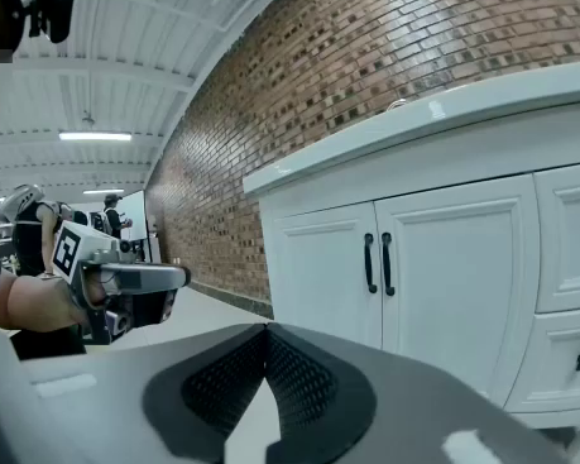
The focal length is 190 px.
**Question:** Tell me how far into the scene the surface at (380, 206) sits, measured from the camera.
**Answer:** 0.360 meters

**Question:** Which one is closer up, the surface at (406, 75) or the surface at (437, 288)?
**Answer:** the surface at (437, 288)

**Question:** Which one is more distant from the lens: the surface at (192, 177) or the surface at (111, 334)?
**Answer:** the surface at (192, 177)

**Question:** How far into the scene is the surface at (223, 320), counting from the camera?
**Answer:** 1.439 meters

